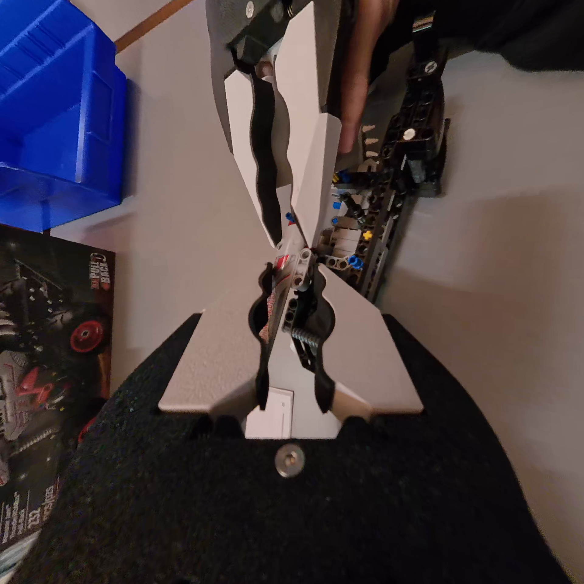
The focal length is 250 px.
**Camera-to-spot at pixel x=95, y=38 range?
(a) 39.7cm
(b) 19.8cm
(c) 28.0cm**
c

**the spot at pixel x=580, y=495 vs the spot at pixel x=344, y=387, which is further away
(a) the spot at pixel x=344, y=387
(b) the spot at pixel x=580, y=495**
b

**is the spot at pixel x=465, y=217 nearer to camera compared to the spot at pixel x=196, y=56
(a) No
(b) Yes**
b

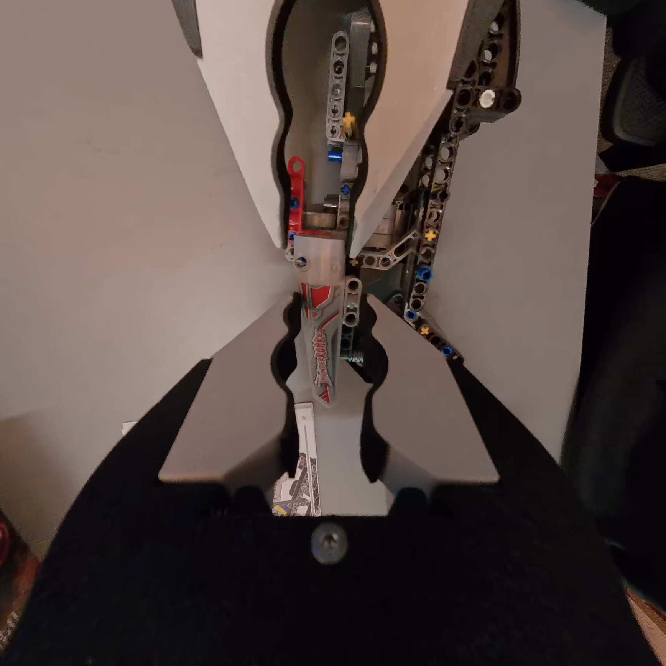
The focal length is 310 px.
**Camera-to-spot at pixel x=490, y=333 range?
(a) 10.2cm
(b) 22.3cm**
b

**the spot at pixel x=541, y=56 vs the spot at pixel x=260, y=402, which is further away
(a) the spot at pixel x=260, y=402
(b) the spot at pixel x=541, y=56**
b

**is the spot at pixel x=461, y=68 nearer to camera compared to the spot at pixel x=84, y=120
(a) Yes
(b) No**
a

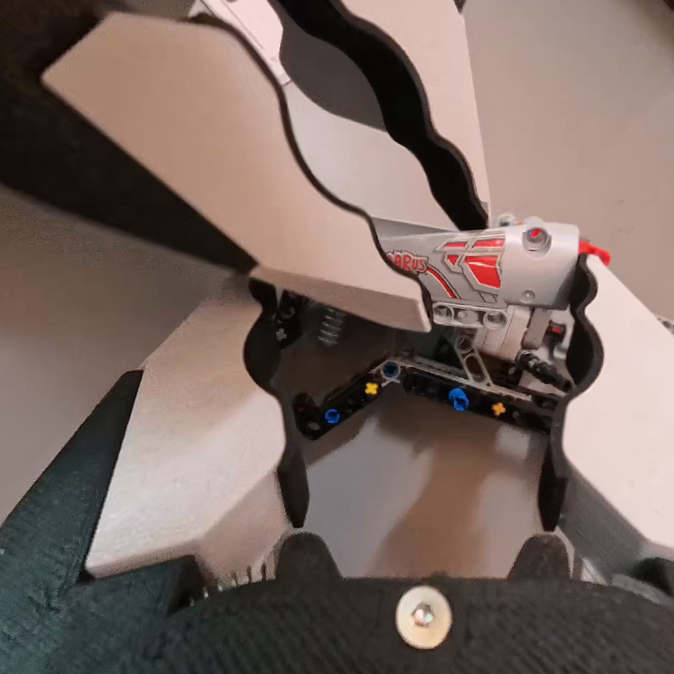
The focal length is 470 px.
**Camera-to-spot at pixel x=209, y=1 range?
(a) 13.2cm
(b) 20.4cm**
b

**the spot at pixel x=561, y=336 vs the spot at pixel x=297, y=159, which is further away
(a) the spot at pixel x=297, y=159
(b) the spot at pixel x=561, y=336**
b

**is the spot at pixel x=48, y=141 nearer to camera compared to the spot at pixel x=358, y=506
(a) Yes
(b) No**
a

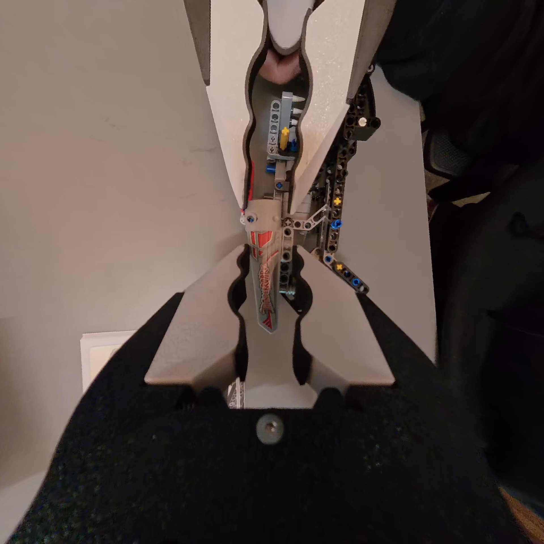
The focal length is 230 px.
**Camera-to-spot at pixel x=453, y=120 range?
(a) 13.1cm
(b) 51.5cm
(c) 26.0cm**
c

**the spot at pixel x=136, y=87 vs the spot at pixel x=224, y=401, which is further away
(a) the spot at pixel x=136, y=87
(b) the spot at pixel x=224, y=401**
a

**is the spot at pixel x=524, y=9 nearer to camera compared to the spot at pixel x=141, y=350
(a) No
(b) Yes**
a

